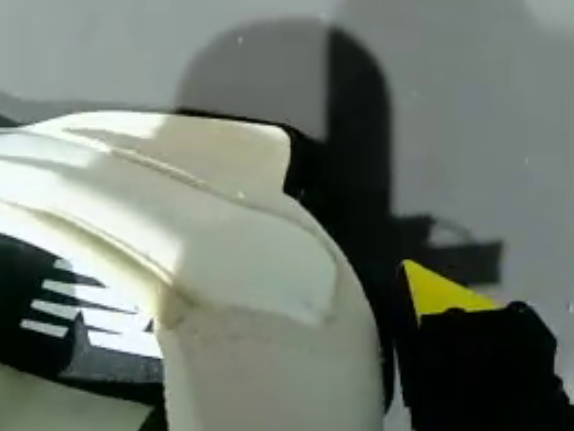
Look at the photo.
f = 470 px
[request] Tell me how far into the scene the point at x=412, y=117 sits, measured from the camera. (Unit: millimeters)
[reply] Approximately 144 mm.
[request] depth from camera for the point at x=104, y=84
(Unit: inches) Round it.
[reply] Approximately 6 in.
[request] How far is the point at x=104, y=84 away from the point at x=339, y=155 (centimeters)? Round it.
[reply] Approximately 9 cm.
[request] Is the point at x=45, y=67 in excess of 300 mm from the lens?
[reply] No.
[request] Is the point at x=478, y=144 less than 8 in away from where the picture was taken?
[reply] Yes.
